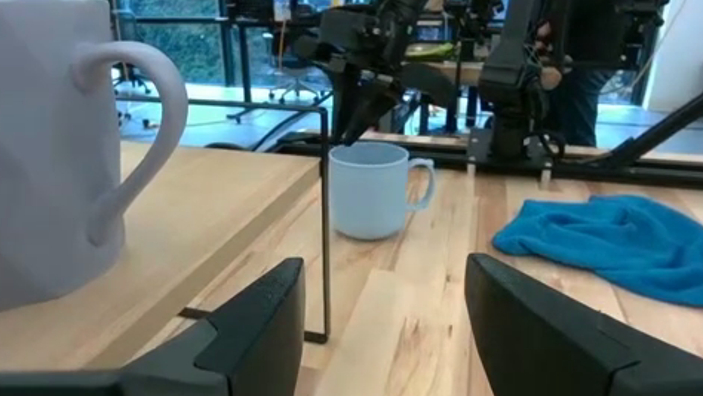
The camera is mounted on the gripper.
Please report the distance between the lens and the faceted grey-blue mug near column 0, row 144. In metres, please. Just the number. 0.14
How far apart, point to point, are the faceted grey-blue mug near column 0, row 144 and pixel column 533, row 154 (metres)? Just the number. 0.71
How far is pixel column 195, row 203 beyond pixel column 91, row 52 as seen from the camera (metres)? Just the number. 0.09
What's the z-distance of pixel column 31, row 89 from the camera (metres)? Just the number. 0.14
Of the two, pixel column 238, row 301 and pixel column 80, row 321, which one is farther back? pixel column 80, row 321
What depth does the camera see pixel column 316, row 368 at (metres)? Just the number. 0.35
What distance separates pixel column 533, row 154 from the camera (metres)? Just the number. 0.74
